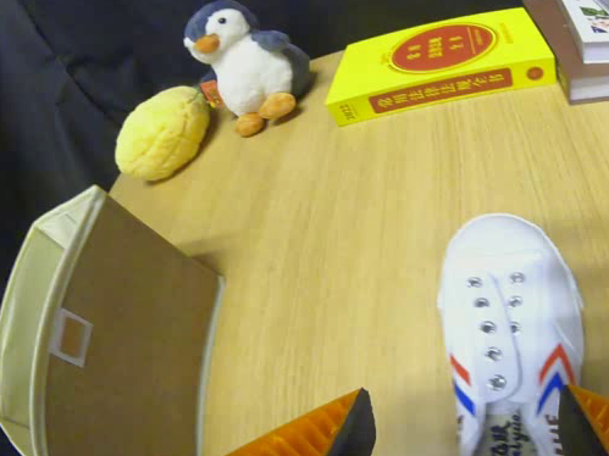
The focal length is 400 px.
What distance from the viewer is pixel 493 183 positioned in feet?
0.999

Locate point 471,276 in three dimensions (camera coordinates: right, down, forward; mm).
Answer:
(94, 32, 213)

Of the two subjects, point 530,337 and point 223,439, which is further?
point 223,439

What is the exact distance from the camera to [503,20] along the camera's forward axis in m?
0.406

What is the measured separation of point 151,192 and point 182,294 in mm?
366

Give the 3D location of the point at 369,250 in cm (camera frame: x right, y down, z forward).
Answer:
(5.3, 2.1, 32.9)

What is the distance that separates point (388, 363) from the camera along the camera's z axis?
25.8 centimetres

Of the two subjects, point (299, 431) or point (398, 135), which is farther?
point (398, 135)

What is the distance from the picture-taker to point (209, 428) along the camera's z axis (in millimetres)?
308

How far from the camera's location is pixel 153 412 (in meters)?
0.275

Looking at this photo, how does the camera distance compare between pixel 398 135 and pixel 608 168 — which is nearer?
pixel 608 168

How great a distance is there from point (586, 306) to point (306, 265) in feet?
0.762

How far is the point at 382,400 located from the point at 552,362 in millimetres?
126

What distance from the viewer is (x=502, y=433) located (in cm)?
14.5

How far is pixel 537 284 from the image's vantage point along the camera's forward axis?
18.6 centimetres

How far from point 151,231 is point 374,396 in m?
0.230

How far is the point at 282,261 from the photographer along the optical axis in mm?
377
